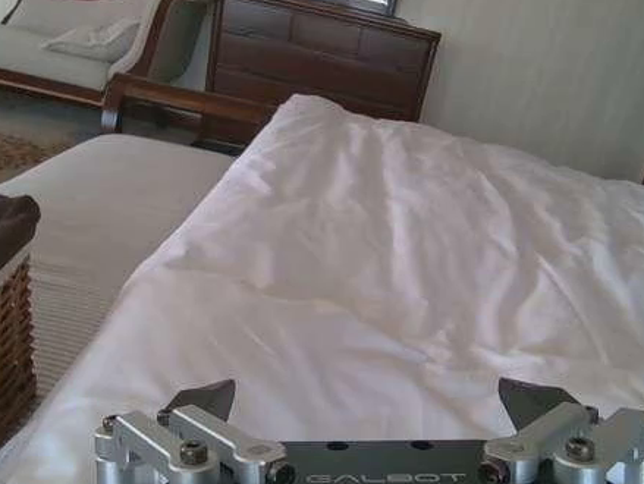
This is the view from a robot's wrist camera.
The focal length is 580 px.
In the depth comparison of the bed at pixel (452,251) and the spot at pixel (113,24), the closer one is the bed at pixel (452,251).
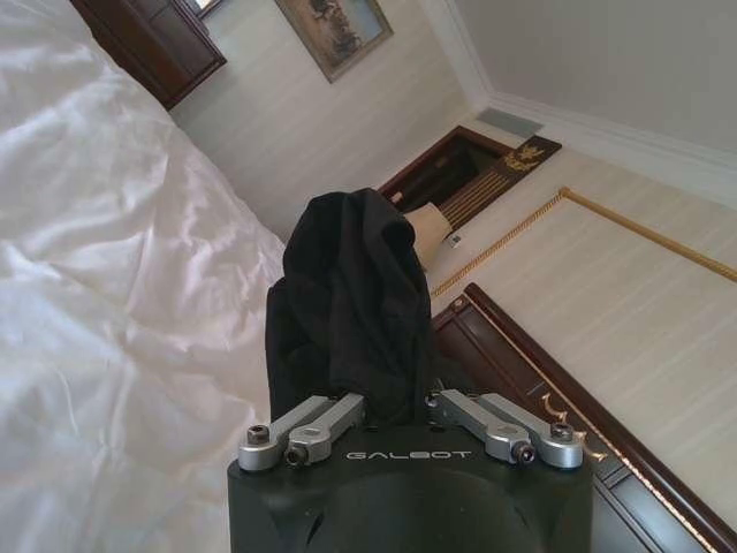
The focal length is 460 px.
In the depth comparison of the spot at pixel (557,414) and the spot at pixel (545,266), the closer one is the spot at pixel (557,414).
